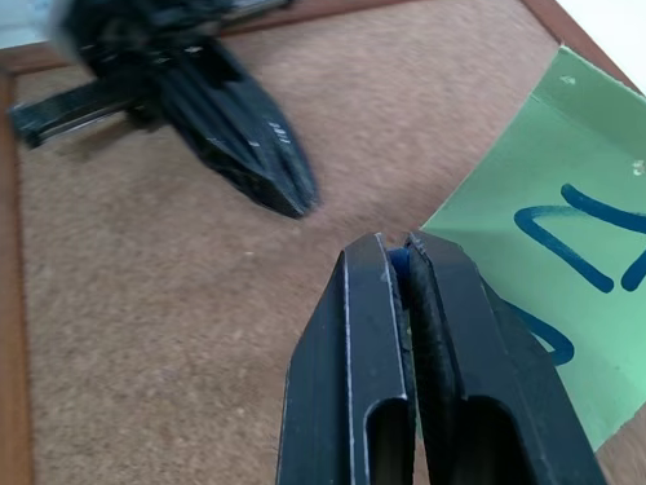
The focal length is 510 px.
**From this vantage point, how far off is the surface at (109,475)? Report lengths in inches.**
5.9

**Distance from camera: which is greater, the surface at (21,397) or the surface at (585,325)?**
surface at (21,397)

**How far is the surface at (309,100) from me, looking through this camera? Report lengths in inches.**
9.2

